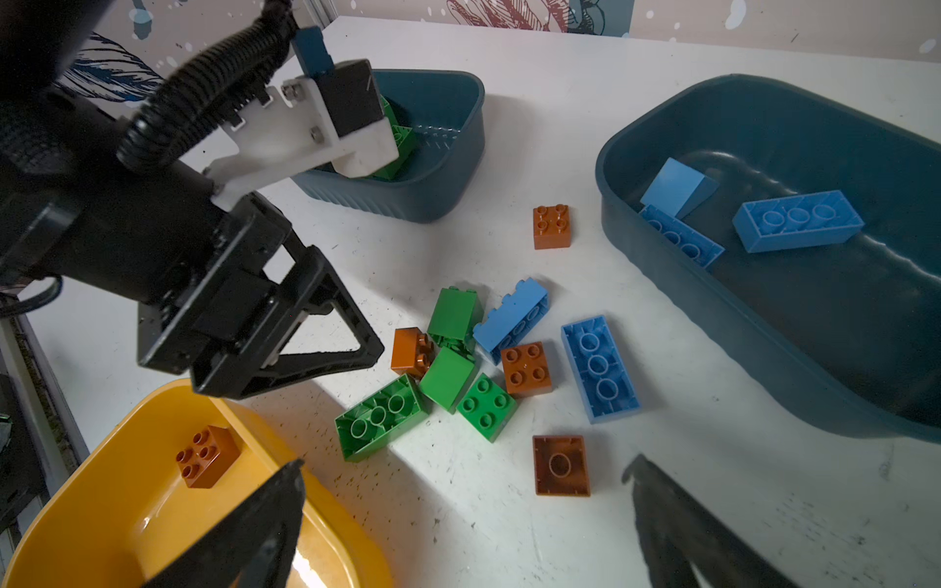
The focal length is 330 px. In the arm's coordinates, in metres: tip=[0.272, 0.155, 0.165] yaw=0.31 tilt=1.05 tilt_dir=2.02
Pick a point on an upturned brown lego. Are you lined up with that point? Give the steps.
Upturned brown lego: at (560, 466)
Where the gripper would land if lowered straight down: (519, 496)
Error right in the image ~ 0.030 m
Error up in the image ~ 0.015 m
Image right, in the arm's axes = (cos(yaw), sin(yaw)) = (cos(0.31), sin(0.31)) = (0.952, 0.305)
Image up, in the arm's axes = (-sin(yaw), cos(yaw)) = (-0.305, 0.952)
Move = error right * image right + error up * image up = 0.030 * (0.952, 0.305) + 0.015 * (-0.305, 0.952) = (0.024, 0.023) m
New position = tip + move = (0.272, 0.155) + (0.024, 0.023) = (0.296, 0.178) m
Distance to move = sqrt(0.024**2 + 0.023**2) = 0.033 m
Lined up (within 0.02 m)? 0.033 >= 0.02, so no
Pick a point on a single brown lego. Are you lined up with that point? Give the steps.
Single brown lego: at (552, 227)
Where the gripper would land if lowered straight down: (519, 496)
Error right in the image ~ 0.049 m
Error up in the image ~ 0.192 m
Image right, in the arm's axes = (cos(yaw), sin(yaw)) = (cos(0.31), sin(0.31)) = (0.952, 0.305)
Image up, in the arm's axes = (-sin(yaw), cos(yaw)) = (-0.305, 0.952)
Move = error right * image right + error up * image up = 0.049 * (0.952, 0.305) + 0.192 * (-0.305, 0.952) = (-0.012, 0.198) m
New position = tip + move = (0.272, 0.155) + (-0.012, 0.198) = (0.260, 0.353) m
Distance to move = sqrt((-0.012)**2 + 0.198**2) = 0.198 m
Lined up (within 0.02 m)? 0.198 >= 0.02, so no
